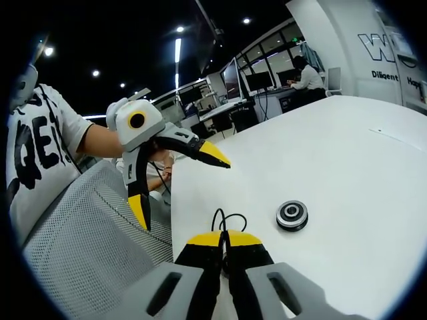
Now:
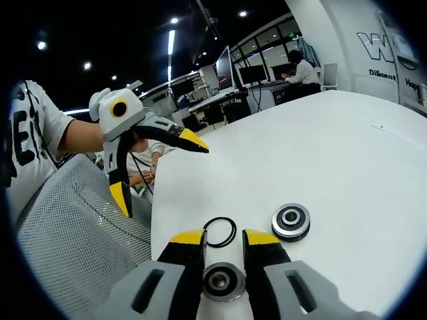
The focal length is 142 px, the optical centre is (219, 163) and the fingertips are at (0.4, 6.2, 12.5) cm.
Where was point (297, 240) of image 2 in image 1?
[297, 230]
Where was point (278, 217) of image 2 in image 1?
[281, 211]
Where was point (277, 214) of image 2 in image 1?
[281, 209]
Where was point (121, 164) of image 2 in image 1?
[141, 175]
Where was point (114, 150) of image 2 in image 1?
[133, 161]
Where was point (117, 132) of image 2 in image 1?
[135, 143]
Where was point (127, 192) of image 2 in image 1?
[146, 203]
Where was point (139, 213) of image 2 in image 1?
[159, 214]
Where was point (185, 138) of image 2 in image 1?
[205, 152]
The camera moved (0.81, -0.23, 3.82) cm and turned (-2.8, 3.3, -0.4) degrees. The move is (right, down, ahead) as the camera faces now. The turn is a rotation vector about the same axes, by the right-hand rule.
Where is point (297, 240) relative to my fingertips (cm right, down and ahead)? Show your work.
Match in image 1: (297, 230)
Lens distortion: too large to triangulate
Estimated depth ≈ 11.2 cm
Right of the camera ≈ 8.0 cm
Down from the camera ≈ 7.8 cm
Offset = (right, down, depth) - fingertips = (8.0, 7.8, 11.2) - (0.4, 6.2, 12.5) = (7.6, 1.6, -1.3) cm
Between the fingers? no
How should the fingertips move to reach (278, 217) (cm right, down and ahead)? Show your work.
Match in image 1: (281, 211)
Lens distortion: large, but it mostly cancels out here
Without the rotation = (281, 211) rotated by (2.8, -3.3, 0.4) degrees = (270, 203)
Shift in y = 203 - 217 = -14 px
Pixels from centre = 203 - 163 = 40 px
Depth = (focal length * move down - pixels from centre * move ahead) / shift = (142 * (-0.23) - 40 * 3.82) / (-14) = (-32.66 - 152.8) / (-14) = -185.46 / (-14) = 13.2 cm
Right of the camera ≈ 6.3 cm
Down from the camera ≈ 5.7 cm
Offset = (right, down, depth) - fingertips = (6.3, 5.7, 13.2) - (0.4, 6.2, 12.5) = (5.9, -0.5, 0.7) cm
Between the fingers? no
